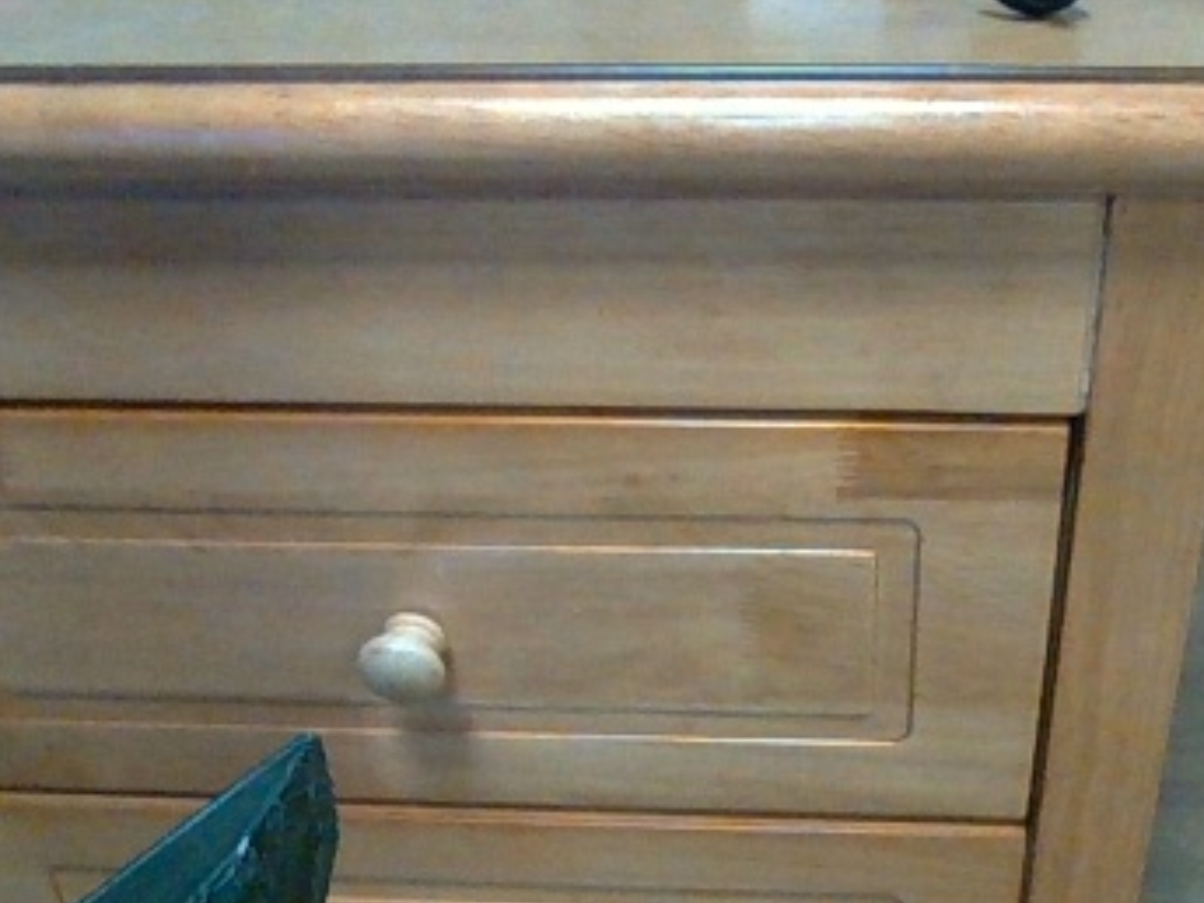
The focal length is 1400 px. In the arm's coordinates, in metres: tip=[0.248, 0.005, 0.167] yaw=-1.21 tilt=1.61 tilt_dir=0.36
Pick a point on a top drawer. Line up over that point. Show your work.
Top drawer: at (411, 614)
Going straight down, the gripper lands: below the picture
Error right in the picture ≈ -0.118 m
Error up in the picture ≈ 0.260 m
Picture right, in the arm's axes = (cos(yaw), sin(yaw)) = (cos(-1.21), sin(-1.21)) = (0.353, -0.936)
Picture up, in the arm's axes = (-sin(yaw), cos(yaw)) = (0.936, 0.353)
Move = error right · picture right + error up · picture up = -0.118 · (0.353, -0.936) + 0.260 · (0.936, 0.353) = (0.202, 0.202) m
Target = tip + move = (0.248, 0.005) + (0.202, 0.202) = (0.450, 0.207) m
Length of the move = √(0.202² + 0.202²) = 0.286 m
Lined up already (within 0.02 m)? 0.286 ≥ 0.02, so no
